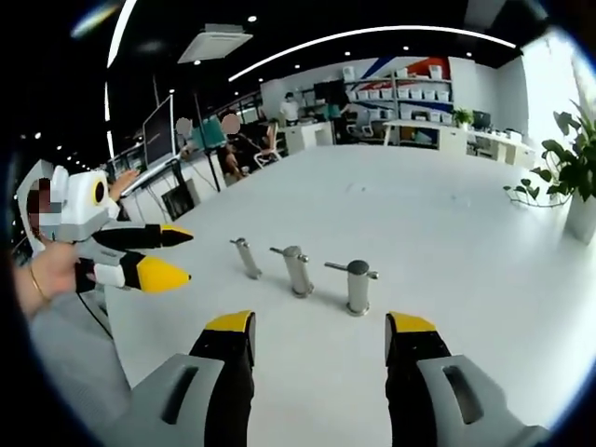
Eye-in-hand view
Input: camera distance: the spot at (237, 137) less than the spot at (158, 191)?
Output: no
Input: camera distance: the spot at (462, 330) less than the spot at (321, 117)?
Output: yes
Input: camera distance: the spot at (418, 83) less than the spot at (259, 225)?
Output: no
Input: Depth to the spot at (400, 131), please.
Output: 3.93 m
